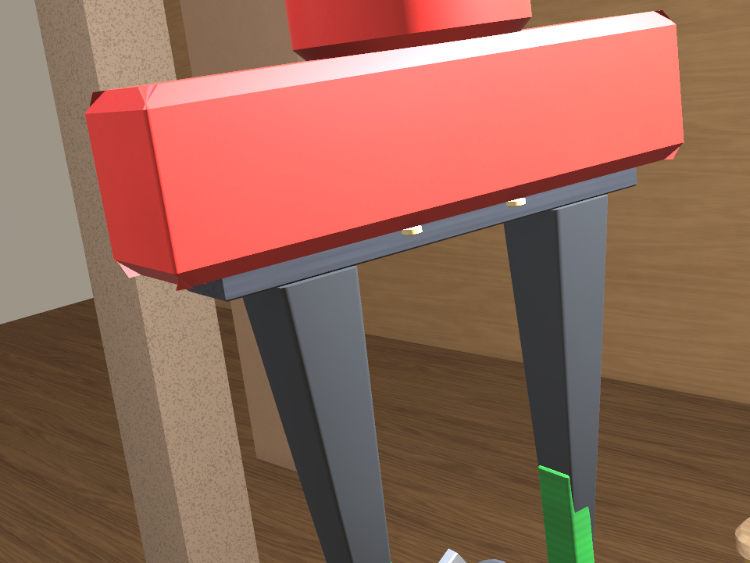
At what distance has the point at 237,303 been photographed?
2732 mm

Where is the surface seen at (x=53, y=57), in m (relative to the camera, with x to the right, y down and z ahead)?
(-0.537, -0.374, 1.709)

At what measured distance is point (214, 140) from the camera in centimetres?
20.8

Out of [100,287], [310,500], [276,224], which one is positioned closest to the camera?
[276,224]

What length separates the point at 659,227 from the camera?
9.352 feet

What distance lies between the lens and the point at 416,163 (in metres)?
0.24

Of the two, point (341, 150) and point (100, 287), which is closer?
point (341, 150)

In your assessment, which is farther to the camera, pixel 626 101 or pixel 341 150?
pixel 626 101

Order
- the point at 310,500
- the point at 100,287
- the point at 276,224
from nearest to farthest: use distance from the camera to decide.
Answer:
the point at 276,224
the point at 310,500
the point at 100,287

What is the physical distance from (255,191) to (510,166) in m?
0.07

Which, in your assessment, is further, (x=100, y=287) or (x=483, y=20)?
(x=100, y=287)

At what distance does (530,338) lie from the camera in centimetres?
29.5

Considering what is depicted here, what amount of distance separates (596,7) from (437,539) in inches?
59.88

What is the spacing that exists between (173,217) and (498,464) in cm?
247.2

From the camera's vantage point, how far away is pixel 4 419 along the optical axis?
3518 mm

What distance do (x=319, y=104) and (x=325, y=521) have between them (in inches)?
4.07

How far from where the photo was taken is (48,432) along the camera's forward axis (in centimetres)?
332.5

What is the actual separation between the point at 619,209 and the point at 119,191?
9.278 ft

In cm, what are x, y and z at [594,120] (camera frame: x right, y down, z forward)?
(5.8, -4.2, 27.0)

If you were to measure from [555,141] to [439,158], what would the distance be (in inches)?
1.50

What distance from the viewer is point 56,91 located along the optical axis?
1.73 meters

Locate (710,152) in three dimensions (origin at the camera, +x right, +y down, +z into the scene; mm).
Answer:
(878, -336, 2677)

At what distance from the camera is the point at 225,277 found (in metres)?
0.22
